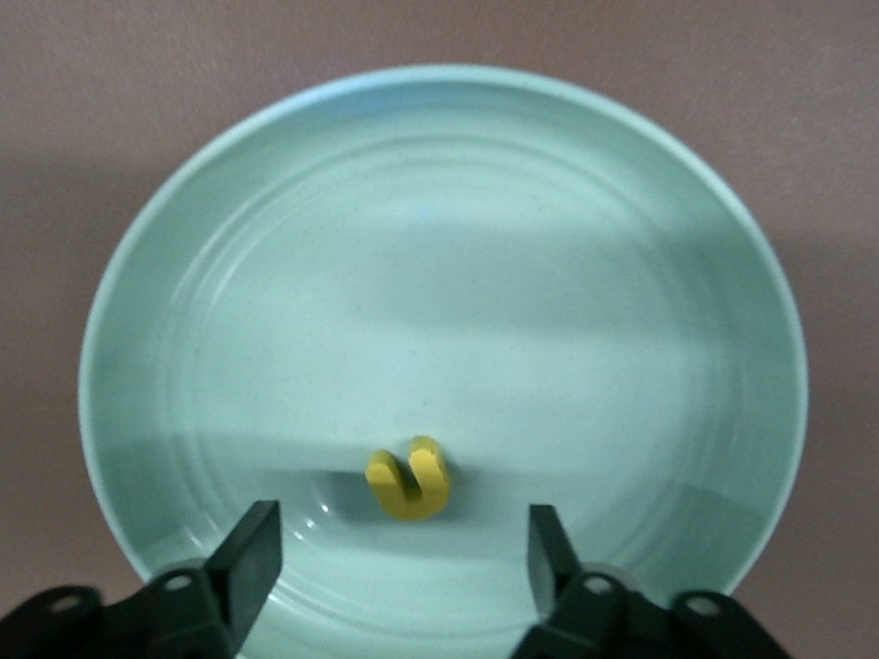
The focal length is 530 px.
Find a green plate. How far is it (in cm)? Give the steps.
Pixel: (153, 275)
Edge pixels: (80, 362), (806, 362)
Apparent size = 806 - 80 = 726 px
Real size: about 18.9 cm
Depth = focal length * real size / apparent size = 530 * 18.9 / 726 = 13.8 cm
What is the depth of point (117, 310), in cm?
13.7
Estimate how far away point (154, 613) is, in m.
0.102
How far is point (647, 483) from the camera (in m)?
0.171
